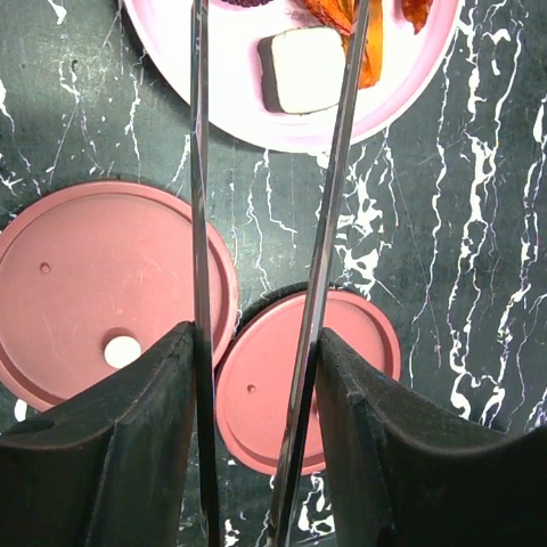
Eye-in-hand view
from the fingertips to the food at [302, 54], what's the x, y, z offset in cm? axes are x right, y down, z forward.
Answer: (2.4, -13.5, 10.8)
